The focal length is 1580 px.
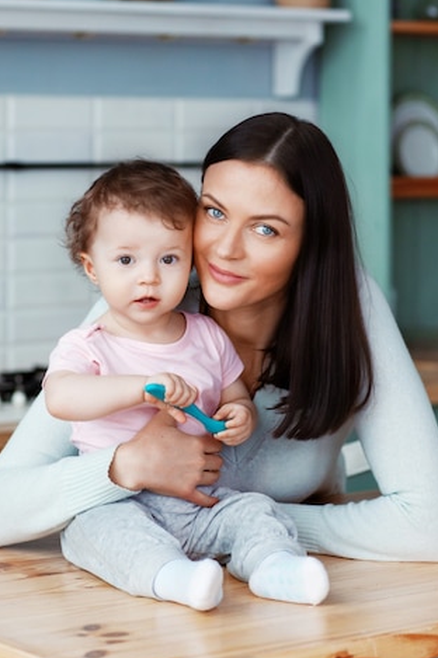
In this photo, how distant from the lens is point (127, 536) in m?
1.85

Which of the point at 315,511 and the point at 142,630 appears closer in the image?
the point at 142,630

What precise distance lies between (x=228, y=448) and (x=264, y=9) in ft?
7.58

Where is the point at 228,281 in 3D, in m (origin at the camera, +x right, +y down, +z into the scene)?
(0.01, -0.06, 2.01)

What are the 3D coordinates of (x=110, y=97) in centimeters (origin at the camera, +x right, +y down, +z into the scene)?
(-30, -63, 429)

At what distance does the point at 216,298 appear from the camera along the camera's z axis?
2.02m

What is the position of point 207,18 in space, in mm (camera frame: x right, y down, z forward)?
(-32, -839, 4253)

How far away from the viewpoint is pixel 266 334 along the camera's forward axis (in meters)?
2.19

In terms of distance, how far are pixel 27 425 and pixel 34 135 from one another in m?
2.15

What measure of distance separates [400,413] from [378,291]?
0.58ft

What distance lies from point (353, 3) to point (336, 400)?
2.70m

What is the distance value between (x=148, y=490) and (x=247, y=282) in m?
0.29

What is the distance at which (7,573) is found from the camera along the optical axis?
1.96m

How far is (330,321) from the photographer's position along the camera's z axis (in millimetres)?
2100

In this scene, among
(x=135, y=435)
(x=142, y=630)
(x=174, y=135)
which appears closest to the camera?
(x=142, y=630)

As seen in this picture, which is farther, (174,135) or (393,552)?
(174,135)

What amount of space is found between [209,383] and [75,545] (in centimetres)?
26

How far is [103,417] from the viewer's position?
1.99 meters

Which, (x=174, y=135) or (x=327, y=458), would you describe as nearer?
(x=327, y=458)

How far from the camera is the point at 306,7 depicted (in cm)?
446

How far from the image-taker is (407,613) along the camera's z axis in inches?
69.9

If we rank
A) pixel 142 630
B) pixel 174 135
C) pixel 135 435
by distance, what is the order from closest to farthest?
pixel 142 630 < pixel 135 435 < pixel 174 135

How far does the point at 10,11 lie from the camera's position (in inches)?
154
